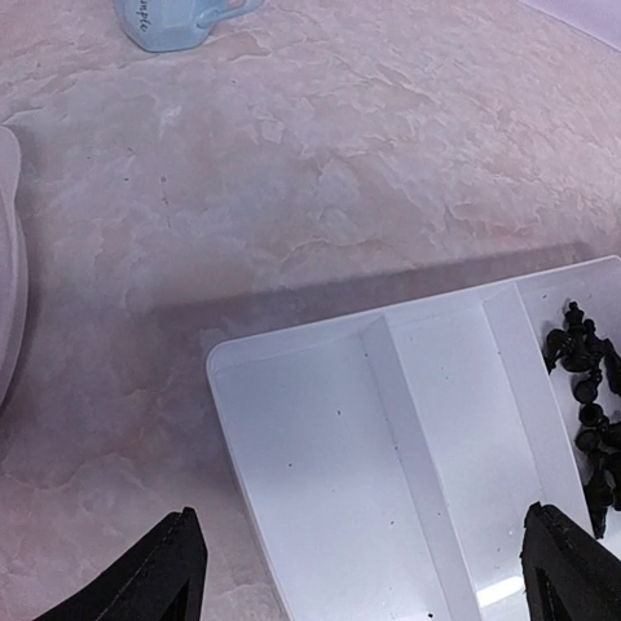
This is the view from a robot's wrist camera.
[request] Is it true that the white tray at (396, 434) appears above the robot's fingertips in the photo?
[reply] yes
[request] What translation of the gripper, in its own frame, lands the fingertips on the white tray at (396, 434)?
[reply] 1.9 centimeters to the right; 6.0 centimeters down; 10.5 centimeters forward
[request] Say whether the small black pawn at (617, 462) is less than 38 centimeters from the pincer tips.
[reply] yes
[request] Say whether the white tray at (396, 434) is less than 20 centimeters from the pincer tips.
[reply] yes
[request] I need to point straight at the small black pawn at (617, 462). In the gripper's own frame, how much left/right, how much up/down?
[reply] 17.0 centimeters to the right; 11.3 centimeters down
